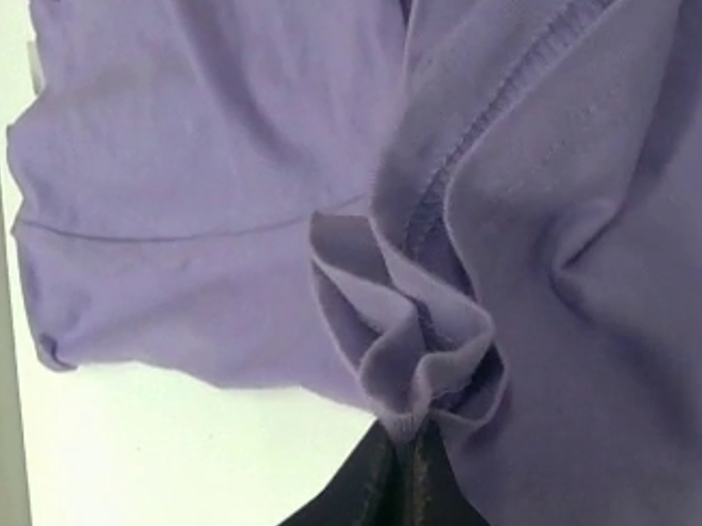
### Tell me how far into the scene point (440, 447) sits, measured from the camera. Answer in a sentence.
Measured from the camera, point (440, 447) is 5.0 inches away.

### How far away does point (563, 214) sit from the point where this was shot? Answer in a sentence.
The camera is separated from point (563, 214) by 7.5 inches.

### Compute the depth of point (59, 87) in camera coordinates. Answer in a sentence.
The photo places point (59, 87) at a depth of 15.0 inches.

### Point (160, 130): less than 20 inches from camera? Reply YES or NO.
YES

